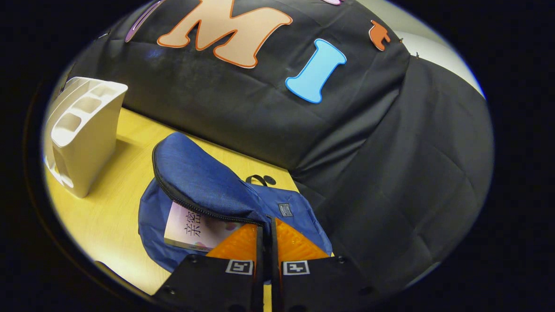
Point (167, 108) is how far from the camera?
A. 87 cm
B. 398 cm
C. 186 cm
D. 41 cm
D

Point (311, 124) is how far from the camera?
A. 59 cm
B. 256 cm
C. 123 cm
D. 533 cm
A

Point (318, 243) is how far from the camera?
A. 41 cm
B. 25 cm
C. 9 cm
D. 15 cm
B

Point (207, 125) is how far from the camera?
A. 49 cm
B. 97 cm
A

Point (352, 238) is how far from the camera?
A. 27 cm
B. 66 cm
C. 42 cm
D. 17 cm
B

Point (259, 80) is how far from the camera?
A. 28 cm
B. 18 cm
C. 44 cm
C

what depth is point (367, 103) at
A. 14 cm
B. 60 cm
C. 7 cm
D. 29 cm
B

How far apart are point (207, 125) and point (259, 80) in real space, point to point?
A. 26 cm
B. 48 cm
A

